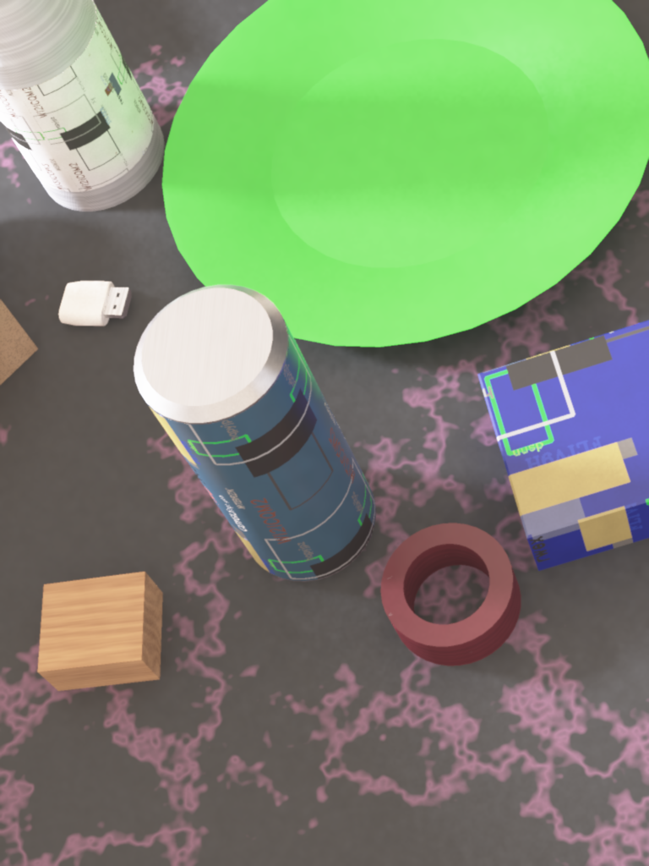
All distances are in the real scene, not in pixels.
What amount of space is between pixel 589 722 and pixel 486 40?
1.044ft

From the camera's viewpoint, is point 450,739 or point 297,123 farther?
point 297,123

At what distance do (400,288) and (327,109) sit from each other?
111 millimetres

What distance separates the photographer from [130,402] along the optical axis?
0.72m

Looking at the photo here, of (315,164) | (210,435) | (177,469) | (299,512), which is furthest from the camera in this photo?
(315,164)

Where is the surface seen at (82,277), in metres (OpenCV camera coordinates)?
(-0.107, -0.069, 0.764)

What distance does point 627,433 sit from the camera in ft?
2.05

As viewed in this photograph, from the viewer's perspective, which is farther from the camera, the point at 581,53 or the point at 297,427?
the point at 581,53

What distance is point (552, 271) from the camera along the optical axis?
0.68m

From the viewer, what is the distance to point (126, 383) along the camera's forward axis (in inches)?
28.72

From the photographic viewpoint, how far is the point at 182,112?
2.538ft

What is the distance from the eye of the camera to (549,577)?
0.64m

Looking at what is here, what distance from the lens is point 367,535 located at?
0.66 meters

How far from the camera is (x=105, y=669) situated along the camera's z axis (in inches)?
25.53

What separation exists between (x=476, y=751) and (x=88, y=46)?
0.33 meters

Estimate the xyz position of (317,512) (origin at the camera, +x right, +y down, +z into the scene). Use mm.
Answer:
(-3, 29, 617)

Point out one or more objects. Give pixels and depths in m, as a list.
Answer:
- can (256, 430): 0.561 m

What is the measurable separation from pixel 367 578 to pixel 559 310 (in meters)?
0.14
